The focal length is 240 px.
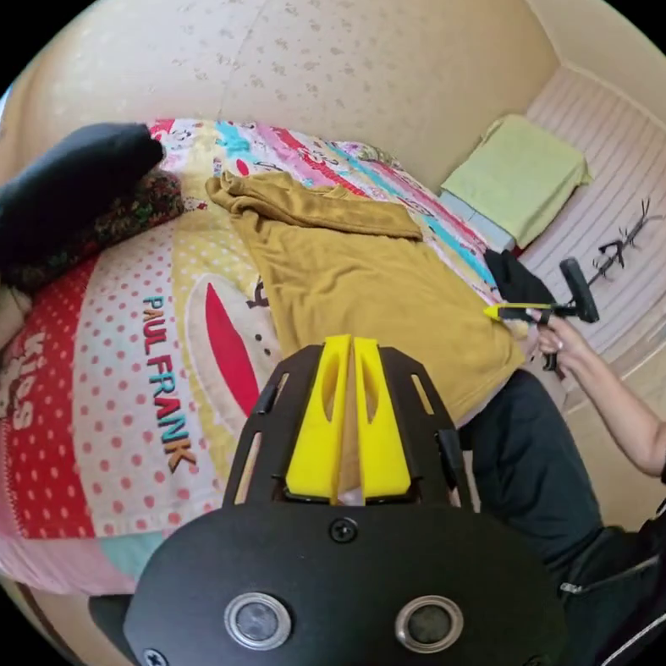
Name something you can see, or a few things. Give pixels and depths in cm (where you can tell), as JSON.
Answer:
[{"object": "mustard-yellow long sleeve shirt", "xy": [351, 286], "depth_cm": 34.7}, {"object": "cartoon-print bedspread", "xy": [114, 371]}]

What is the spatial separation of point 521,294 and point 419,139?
66.29 inches

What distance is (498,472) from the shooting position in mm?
342

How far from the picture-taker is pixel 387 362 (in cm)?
10.4

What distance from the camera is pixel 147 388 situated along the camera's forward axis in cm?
16.1

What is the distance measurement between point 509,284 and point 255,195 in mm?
719

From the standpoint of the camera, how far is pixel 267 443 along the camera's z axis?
0.071 metres

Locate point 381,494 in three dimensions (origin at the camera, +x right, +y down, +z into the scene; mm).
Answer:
(13, 45, 56)

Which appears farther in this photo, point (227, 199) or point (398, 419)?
point (227, 199)

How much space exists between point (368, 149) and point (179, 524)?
5.719 ft

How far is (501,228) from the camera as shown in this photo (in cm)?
164.9

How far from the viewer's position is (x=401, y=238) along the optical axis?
535mm

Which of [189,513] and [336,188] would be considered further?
[336,188]

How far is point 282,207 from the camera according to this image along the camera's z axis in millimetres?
398

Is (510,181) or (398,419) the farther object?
(510,181)

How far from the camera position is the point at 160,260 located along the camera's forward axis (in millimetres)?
252

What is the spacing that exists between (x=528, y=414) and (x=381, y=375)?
1.562ft

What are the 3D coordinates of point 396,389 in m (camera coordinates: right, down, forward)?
(0.025, 0.022, 0.090)
